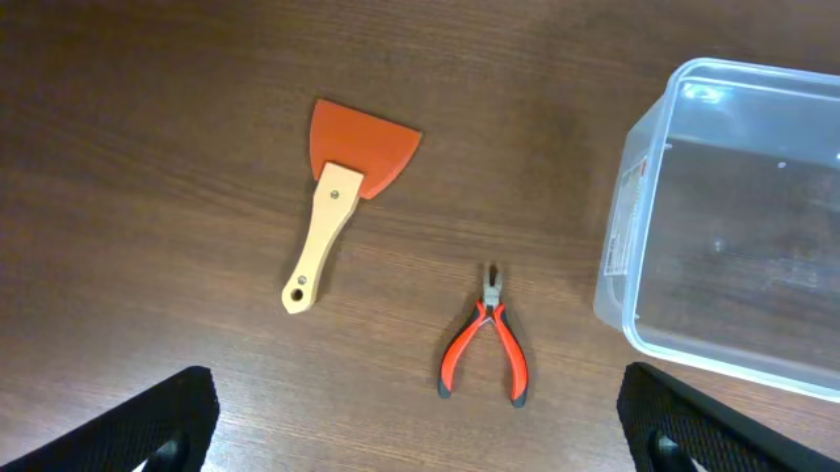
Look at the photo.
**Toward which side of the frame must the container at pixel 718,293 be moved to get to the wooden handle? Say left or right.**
left

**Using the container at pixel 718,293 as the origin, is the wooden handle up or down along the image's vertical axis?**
up

